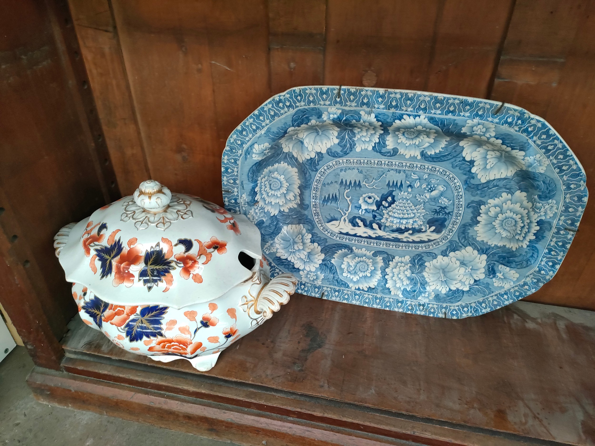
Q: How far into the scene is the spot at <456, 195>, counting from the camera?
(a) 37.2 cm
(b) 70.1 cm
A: (b)
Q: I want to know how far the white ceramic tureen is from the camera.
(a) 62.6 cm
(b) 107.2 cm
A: (a)
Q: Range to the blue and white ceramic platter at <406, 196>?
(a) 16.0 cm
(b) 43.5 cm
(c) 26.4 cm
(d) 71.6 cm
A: (d)
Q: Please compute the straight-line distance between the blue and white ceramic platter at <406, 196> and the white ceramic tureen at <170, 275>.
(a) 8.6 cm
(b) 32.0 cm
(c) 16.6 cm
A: (b)
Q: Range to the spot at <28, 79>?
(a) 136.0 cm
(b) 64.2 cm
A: (b)
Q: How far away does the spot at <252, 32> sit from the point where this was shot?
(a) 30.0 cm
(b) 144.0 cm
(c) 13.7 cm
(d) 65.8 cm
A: (d)
